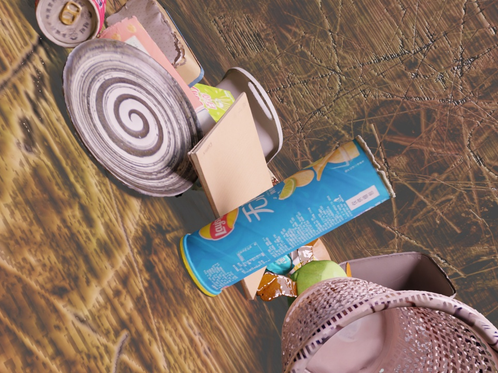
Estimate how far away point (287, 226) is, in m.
0.446
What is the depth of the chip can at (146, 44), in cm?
59.2
